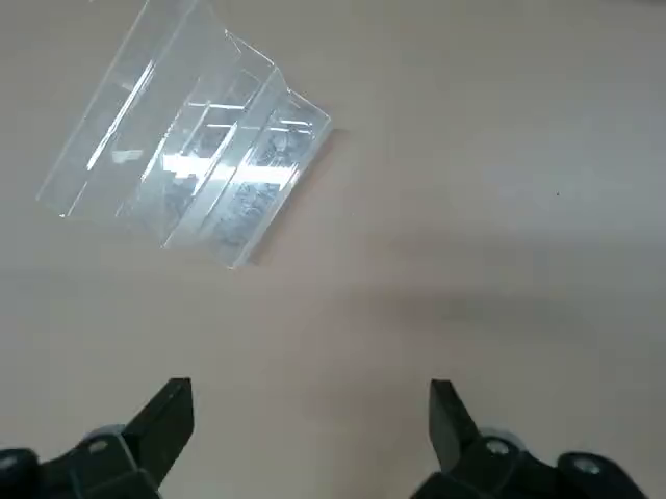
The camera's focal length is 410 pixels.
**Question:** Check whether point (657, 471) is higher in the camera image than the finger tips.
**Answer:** No.

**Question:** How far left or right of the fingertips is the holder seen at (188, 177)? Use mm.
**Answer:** 166 mm to the left.

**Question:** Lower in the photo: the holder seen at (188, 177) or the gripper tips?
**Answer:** The gripper tips are lower in the photo.

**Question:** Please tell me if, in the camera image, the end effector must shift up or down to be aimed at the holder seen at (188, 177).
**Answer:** Up, in the camera frame.

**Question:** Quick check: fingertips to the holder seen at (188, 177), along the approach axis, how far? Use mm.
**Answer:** That'd be 323 mm.

